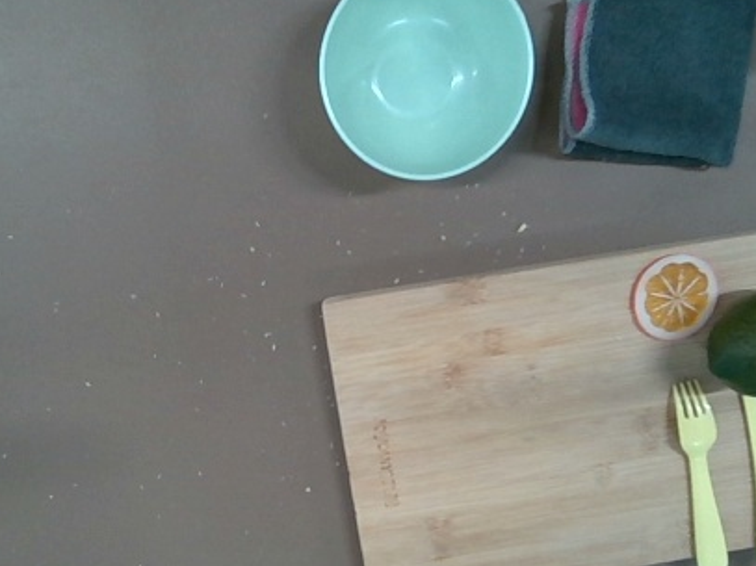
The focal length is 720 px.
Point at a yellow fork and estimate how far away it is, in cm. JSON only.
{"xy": [695, 420], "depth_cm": 49.3}
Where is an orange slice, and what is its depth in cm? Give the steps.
Pixel: (675, 290)
Endpoints: (632, 297), (716, 297)
Span in the image = 716 - 632 = 84 px
True span ≈ 5.7 cm
Distance = focal length * true span / span in the image = 720 * 5.7 / 84 = 48.9 cm
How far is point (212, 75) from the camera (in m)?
0.447
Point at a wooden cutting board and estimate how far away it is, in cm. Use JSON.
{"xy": [506, 411], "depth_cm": 49.7}
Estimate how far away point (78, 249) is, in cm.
47.3
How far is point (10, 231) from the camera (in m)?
0.468
